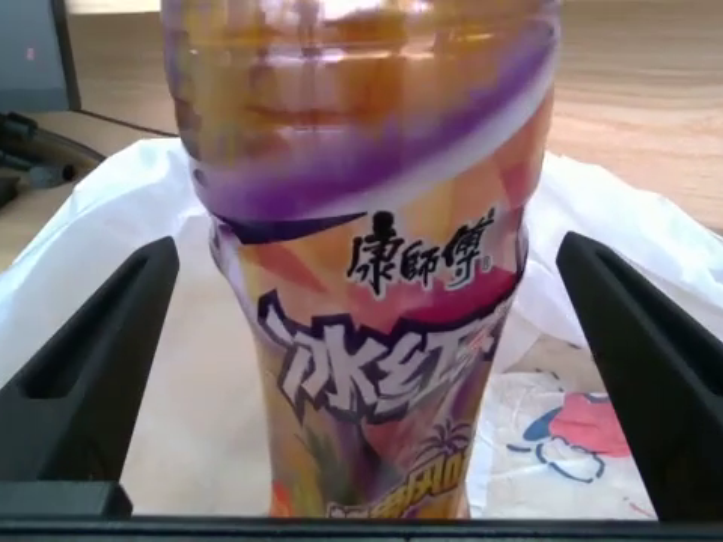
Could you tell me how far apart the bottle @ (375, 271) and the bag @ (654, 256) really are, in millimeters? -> Approximately 189 mm.
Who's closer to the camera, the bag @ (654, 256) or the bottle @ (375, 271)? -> The bottle.
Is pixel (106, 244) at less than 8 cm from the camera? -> No.
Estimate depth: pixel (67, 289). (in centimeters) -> Approximately 11.4 cm.
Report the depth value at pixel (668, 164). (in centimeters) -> Approximately 37.1 cm.
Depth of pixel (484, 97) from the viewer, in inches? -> Approximately 2.4 in.
